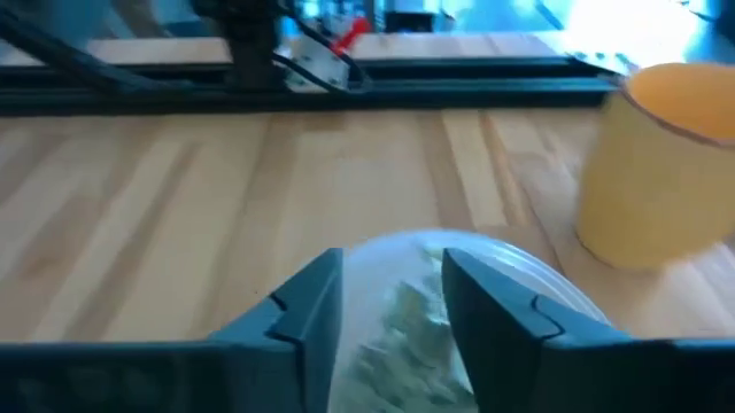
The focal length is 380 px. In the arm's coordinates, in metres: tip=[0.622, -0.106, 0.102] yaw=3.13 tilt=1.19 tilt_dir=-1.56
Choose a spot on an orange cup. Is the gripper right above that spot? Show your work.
Orange cup: pixel (673, 161)
Going straight down, the gripper lands at: (400, 319)
Error right in the image ≈ 0.127 m
Error up in the image ≈ 0.068 m
Image right, in the arm's axes = (cos(yaw), sin(yaw)) = (cos(3.13), sin(3.13)) = (-1.000, 0.012)
Image up, in the arm's axes = (-sin(yaw), cos(yaw)) = (-0.012, -1.000)
Move = error right × image right + error up × image up = 0.127 × (-1.000, 0.012) + 0.068 × (-0.012, -1.000) = (-0.128, -0.066) m
Goal = tip + move = (0.622, -0.106) + (-0.128, -0.066) = (0.494, -0.172) m
Distance to move = √((-0.128)² + (-0.066)²) = 0.144 m
Lined up (within 0.02 m)? 0.144 ≥ 0.02, so no
